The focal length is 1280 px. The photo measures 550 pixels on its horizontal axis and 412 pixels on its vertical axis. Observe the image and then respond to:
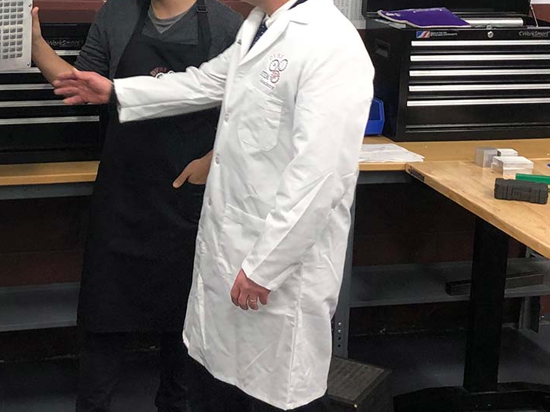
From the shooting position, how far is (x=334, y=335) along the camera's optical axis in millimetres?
3868

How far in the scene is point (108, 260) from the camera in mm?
3214

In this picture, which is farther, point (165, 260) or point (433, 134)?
point (433, 134)

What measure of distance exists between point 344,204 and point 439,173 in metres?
0.85

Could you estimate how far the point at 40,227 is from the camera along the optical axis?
157 inches

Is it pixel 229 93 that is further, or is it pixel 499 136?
pixel 499 136

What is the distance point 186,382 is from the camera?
11.3ft

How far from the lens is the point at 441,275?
13.8 ft

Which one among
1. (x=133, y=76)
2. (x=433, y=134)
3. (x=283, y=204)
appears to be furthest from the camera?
(x=433, y=134)

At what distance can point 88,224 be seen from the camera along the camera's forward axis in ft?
10.7

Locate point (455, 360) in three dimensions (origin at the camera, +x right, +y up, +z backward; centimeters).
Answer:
(60, -52, -433)

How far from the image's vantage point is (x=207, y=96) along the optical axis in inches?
123

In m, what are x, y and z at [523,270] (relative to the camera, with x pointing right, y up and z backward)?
(0.77, -0.20, -4.06)

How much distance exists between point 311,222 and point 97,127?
1.02 meters

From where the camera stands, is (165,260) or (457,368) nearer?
(165,260)

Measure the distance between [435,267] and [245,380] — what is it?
157cm

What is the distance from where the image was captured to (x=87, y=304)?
323 centimetres

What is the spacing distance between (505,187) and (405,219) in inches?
43.3

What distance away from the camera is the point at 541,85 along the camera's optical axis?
13.3 feet

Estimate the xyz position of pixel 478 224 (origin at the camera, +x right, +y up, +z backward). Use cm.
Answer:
(59, -5, -382)

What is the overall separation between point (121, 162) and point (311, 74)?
685 millimetres

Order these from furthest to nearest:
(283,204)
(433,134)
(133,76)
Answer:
1. (433,134)
2. (133,76)
3. (283,204)

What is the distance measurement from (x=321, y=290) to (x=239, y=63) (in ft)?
1.79
